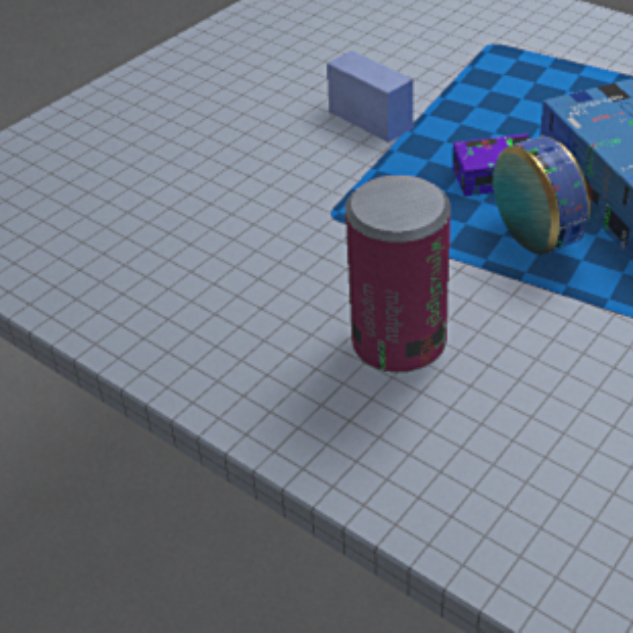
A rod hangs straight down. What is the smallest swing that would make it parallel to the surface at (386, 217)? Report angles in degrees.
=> 90
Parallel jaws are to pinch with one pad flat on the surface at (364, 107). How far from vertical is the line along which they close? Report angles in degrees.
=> 90
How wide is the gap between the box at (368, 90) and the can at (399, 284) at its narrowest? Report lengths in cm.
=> 21.2
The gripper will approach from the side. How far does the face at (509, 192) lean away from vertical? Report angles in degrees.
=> 0
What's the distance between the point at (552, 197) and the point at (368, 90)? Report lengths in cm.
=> 23.1
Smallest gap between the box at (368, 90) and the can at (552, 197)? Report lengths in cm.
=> 13.3
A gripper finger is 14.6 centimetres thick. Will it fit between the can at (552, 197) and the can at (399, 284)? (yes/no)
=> No
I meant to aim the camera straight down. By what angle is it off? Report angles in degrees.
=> 47
